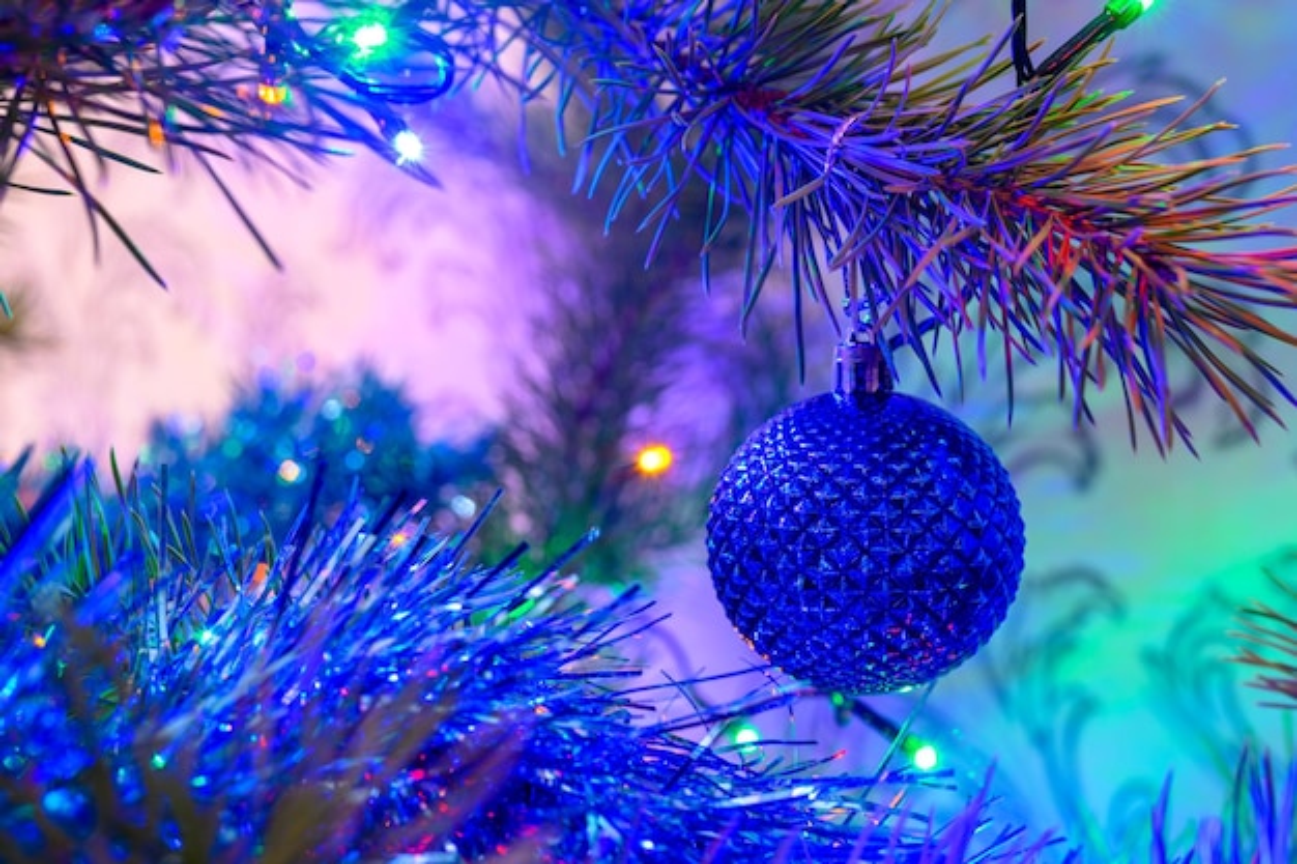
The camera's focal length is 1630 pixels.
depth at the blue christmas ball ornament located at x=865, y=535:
31 cm
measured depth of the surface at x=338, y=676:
27 cm
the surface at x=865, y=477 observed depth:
31 cm
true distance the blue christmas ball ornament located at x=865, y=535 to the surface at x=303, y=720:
11 cm
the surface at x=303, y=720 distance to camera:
26 cm
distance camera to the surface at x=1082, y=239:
28 cm
